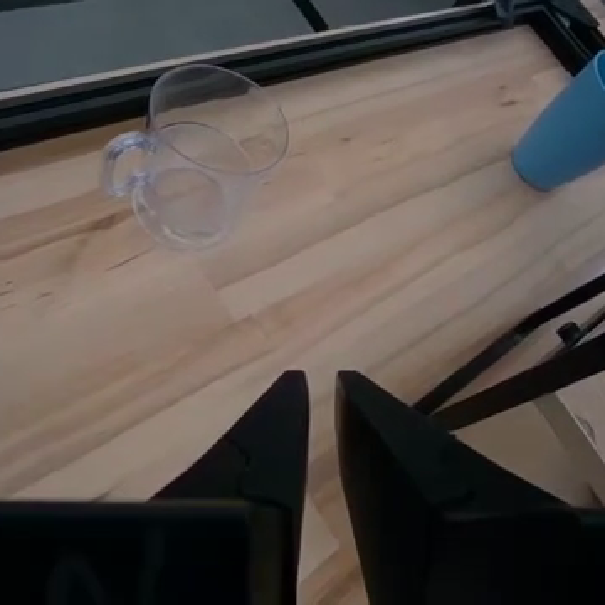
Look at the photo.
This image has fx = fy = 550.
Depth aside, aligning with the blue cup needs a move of 233 mm right and 53 mm up.
